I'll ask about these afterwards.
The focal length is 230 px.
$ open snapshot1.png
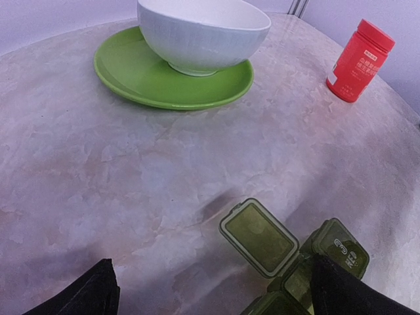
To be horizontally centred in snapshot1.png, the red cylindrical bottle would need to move left.
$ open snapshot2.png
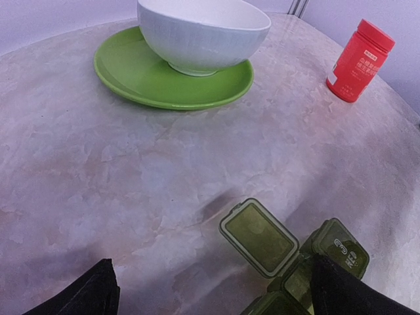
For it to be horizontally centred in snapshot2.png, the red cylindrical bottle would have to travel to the left.
